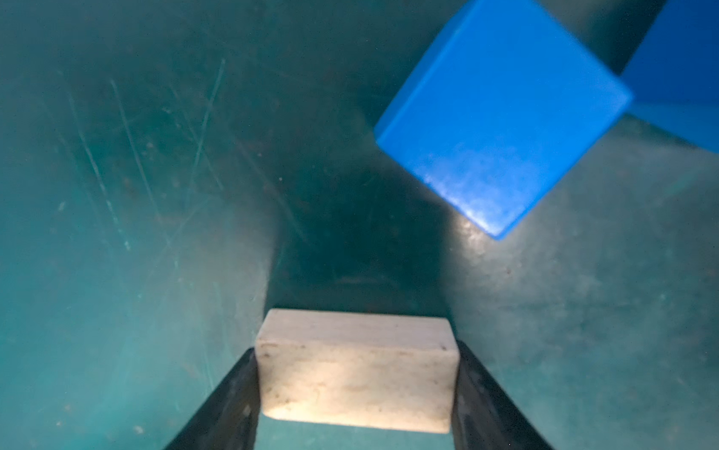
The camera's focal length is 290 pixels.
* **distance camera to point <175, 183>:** 0.085 meters
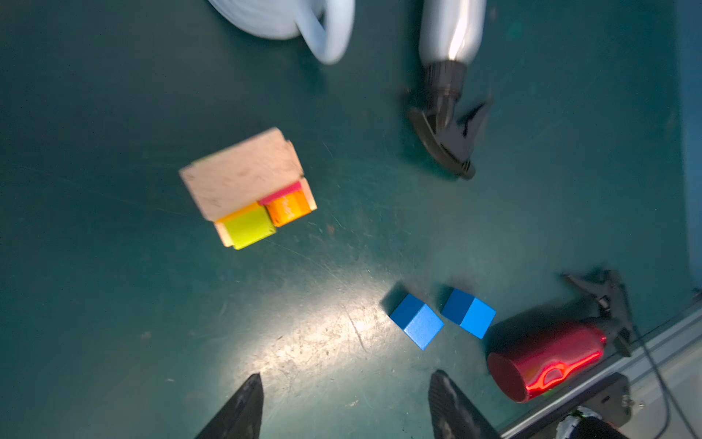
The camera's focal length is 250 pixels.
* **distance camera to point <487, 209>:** 0.253 meters
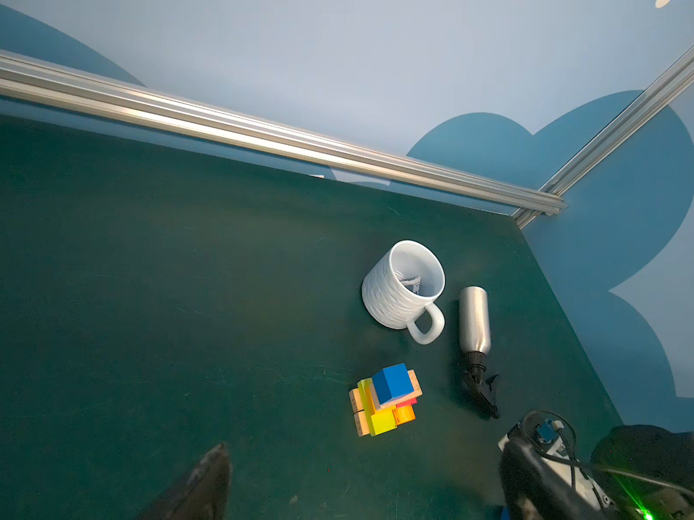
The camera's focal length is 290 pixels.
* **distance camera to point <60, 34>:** 0.374 meters
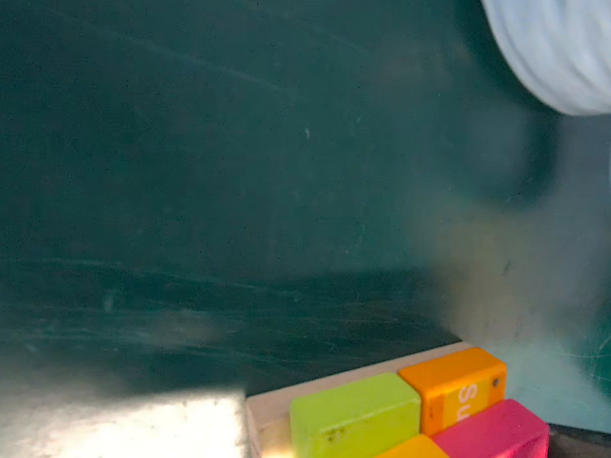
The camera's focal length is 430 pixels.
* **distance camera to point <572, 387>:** 0.166 meters
